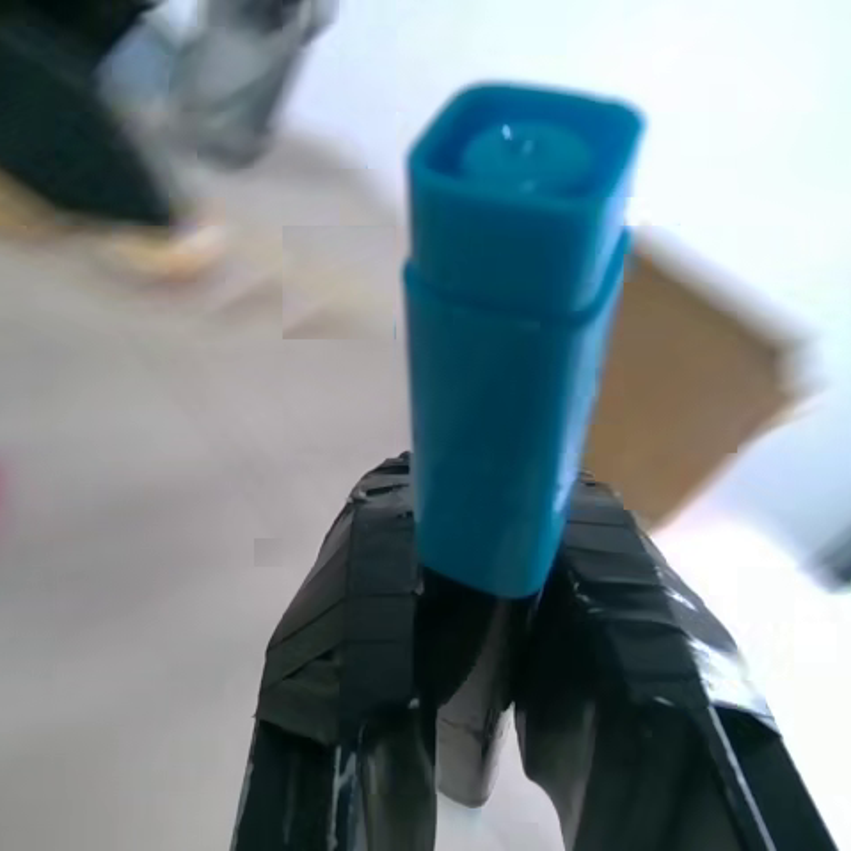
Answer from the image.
1. For a two-finger grasp, how wide is the blue pen in mm? Tell me briefly.
Around 15mm across.
2. Looking at this picture, how long is the blue pen in mm? Tell me briefly.
Somewhere around 42mm.
3. Depth estimate for the blue pen, please. Measure in mm. Tell me briefly.
Depth: 52mm.
